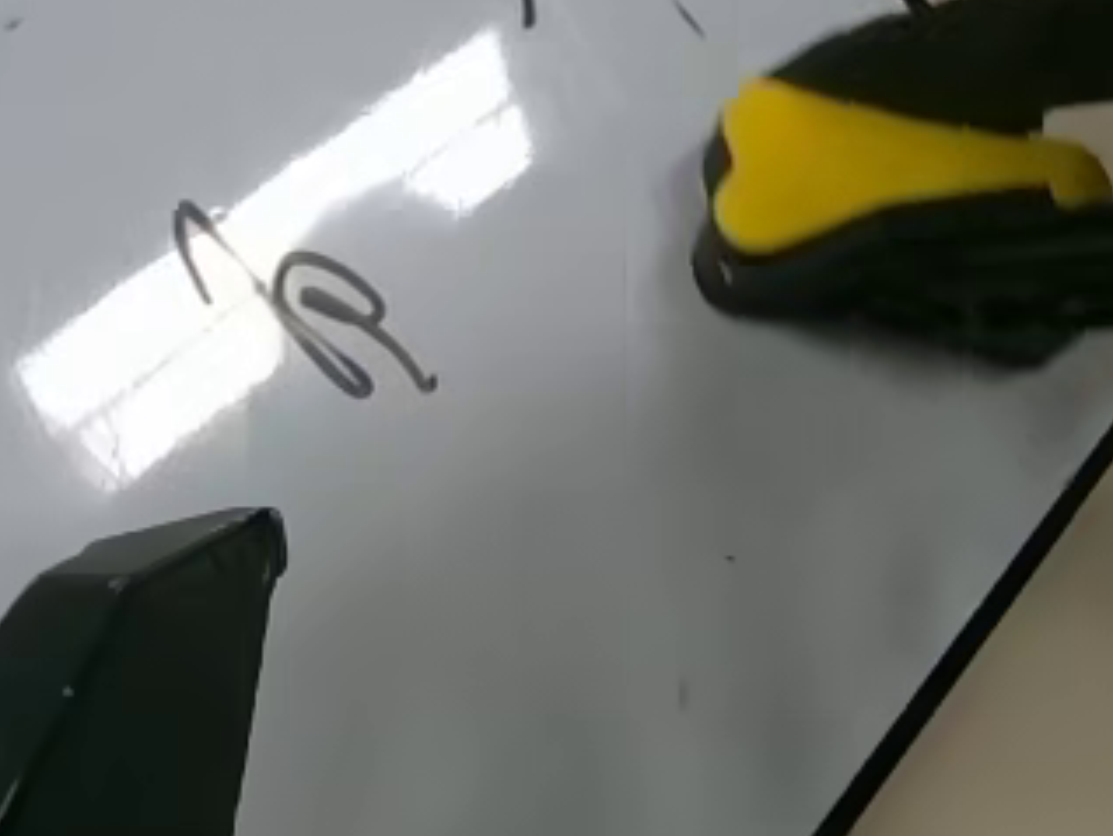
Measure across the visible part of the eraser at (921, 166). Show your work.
Real span ≈ 5.9 cm
Opposite edges: (726, 166), (1100, 166)
Span in pixels = 1100 - 726 = 374 px
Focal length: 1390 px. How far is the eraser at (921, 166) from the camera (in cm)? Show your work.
Distance from the camera = focal length · real span / span in pixels = 1390 · 5.9 / 374 = 21.9 cm
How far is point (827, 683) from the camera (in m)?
0.211
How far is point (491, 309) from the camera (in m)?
0.201
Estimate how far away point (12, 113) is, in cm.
17.8
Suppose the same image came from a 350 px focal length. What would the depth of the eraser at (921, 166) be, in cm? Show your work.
Distance from the camera = focal length · real span / span in pixels = 350 · 5.9 / 374 = 5.5 cm
